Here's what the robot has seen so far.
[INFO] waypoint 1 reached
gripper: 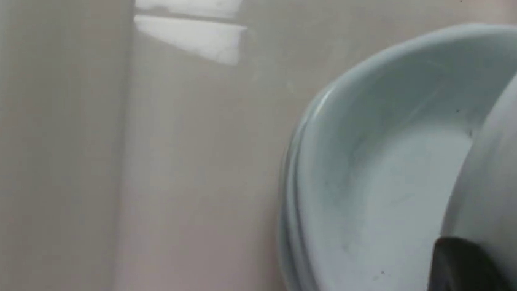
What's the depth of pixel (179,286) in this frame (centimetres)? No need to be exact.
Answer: 21 cm from the camera.
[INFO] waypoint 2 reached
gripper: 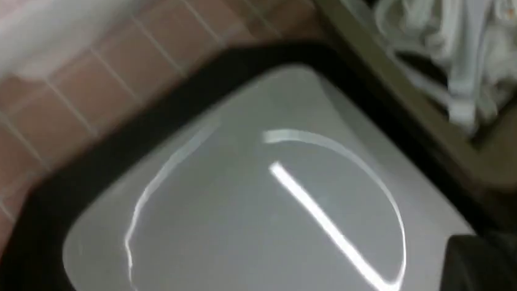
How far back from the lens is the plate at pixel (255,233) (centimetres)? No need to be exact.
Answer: Depth: 40 cm.
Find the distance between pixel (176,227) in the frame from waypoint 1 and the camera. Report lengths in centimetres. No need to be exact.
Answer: It's roughly 21 cm from the lens.
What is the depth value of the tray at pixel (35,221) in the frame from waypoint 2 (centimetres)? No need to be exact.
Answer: It's 38 cm away.
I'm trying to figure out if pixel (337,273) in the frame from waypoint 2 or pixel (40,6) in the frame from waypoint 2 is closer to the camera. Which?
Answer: It looks like pixel (40,6) in the frame from waypoint 2 is nearer.
